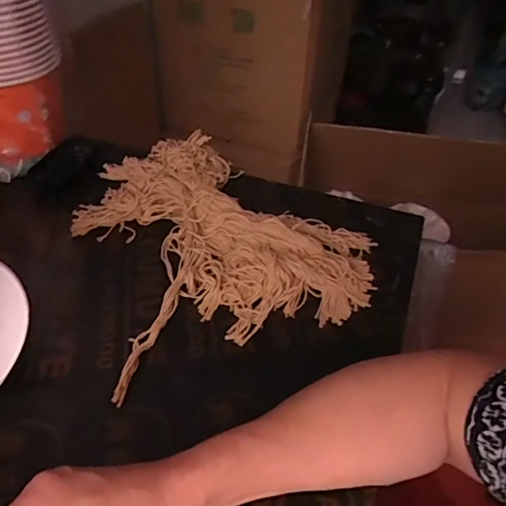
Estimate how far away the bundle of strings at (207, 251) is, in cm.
54.6
